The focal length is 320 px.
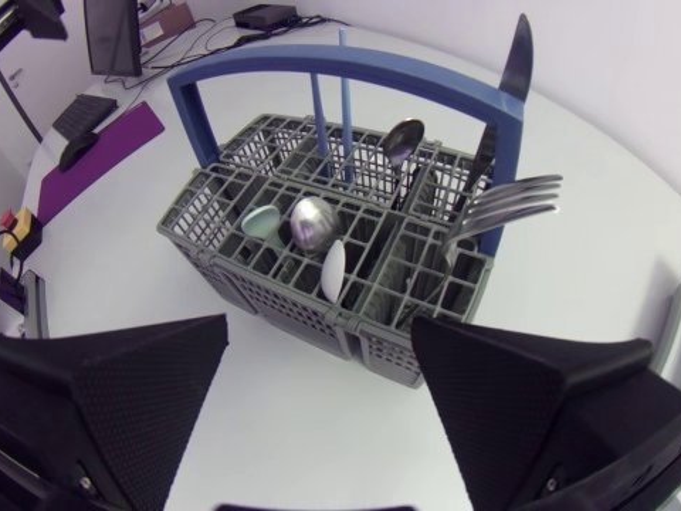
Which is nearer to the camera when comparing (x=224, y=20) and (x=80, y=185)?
(x=80, y=185)

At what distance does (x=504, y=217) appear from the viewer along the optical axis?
9.6 cm

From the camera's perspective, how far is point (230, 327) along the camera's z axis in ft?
0.964

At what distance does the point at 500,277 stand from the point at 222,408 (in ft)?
0.939

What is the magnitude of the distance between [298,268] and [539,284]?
0.792ft

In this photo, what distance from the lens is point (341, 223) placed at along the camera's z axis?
20.0 centimetres

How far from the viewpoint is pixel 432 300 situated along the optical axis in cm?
16.6

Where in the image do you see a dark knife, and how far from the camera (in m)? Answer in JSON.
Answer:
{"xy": [515, 71], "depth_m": 0.105}

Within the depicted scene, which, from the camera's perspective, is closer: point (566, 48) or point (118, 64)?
point (566, 48)

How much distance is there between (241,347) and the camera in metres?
0.282

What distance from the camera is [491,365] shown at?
64 mm

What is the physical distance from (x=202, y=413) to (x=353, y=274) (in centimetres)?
20.1

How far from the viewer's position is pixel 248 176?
22.9 cm

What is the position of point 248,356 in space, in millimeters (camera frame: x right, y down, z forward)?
(-82, 93, 276)

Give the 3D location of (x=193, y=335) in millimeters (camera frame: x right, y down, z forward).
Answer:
(-38, 22, 77)

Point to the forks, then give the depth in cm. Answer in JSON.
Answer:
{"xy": [505, 206], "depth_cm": 9.8}

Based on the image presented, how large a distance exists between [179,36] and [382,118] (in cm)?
106.3

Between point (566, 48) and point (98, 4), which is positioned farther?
point (98, 4)

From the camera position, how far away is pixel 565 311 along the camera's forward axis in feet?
0.848
